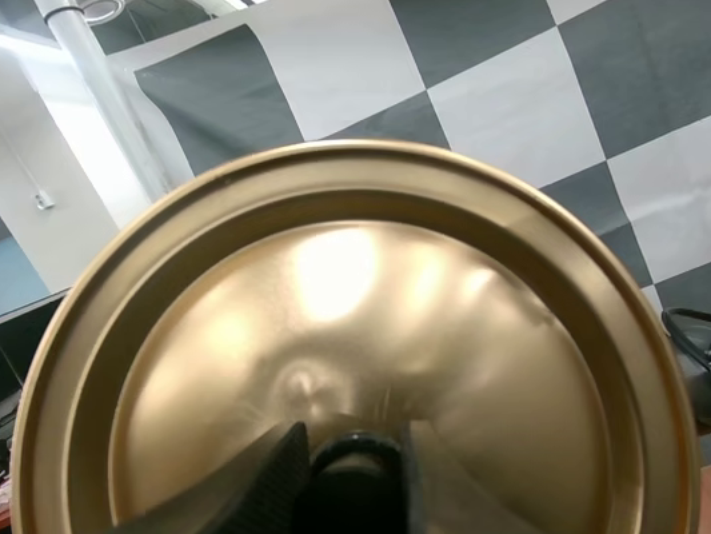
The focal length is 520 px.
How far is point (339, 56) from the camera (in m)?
0.600
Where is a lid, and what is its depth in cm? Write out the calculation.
Pixel: (340, 286)
Endpoints: (48, 331), (686, 400)
Size in the image = √((686 - 48)² + (400 - 331)²) = 642 px
Real size ≈ 17.3 cm
Distance = focal length × real size / size in the image = 520 × 17.3 / 642 = 14.0 cm
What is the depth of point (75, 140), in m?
3.322
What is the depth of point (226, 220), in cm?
14.5
